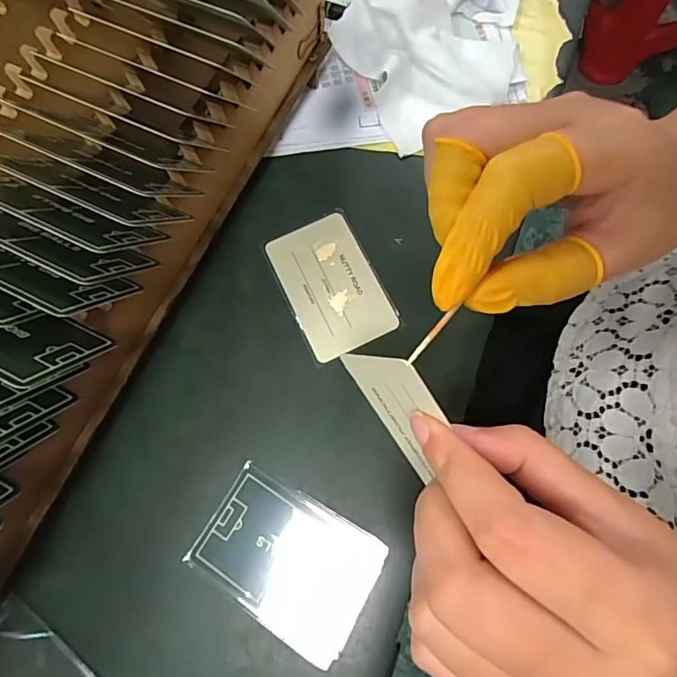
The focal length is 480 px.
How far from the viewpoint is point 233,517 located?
27.0 centimetres

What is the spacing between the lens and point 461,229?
0.156m

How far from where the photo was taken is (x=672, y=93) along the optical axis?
3.788ft

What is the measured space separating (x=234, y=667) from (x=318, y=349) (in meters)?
0.163

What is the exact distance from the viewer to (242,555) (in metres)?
0.265

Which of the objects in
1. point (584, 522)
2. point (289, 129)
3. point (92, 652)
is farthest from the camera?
point (289, 129)

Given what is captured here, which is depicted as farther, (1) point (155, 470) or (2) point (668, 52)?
(2) point (668, 52)

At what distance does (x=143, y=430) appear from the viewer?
28.4 centimetres

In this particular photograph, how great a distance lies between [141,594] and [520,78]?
391mm

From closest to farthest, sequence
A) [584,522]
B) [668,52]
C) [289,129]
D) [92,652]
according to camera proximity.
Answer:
[584,522] < [92,652] < [289,129] < [668,52]

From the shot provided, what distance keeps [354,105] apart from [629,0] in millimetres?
1096

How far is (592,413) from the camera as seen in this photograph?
13.93 inches

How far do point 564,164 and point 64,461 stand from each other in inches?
10.43

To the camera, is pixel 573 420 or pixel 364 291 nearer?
pixel 364 291

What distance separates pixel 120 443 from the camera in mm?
282

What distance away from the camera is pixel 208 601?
0.856 feet

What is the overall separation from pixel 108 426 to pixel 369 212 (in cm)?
20.4

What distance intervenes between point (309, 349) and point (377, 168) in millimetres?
130

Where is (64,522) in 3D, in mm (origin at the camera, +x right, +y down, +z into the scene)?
(-148, 97, 271)

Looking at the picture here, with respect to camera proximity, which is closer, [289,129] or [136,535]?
[136,535]

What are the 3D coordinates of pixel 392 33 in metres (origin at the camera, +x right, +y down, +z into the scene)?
(0.037, -0.211, 0.313)

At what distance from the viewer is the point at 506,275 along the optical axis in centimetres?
16.4

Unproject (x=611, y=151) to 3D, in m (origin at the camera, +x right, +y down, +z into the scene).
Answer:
(0.085, -0.059, 0.146)
